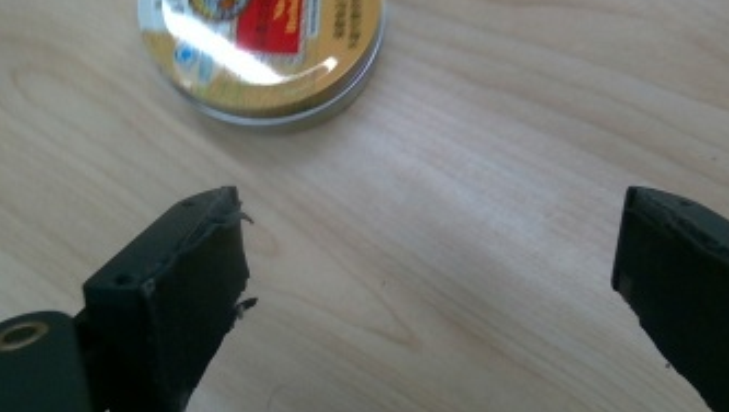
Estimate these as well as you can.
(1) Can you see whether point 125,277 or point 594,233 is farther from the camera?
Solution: Point 594,233 lies farther out.
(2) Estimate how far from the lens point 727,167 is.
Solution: Estimated at 14.7 cm.
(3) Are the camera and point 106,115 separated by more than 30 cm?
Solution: no
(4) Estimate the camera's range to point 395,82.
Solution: Depth: 15.3 cm.
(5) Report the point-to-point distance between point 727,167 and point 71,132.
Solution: Roughly 20.9 cm in a straight line.
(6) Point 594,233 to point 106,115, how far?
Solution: I get 15.7 cm.
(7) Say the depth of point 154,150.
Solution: It's roughly 15.0 cm from the lens.
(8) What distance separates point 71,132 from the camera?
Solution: 15.2 cm, roughly.
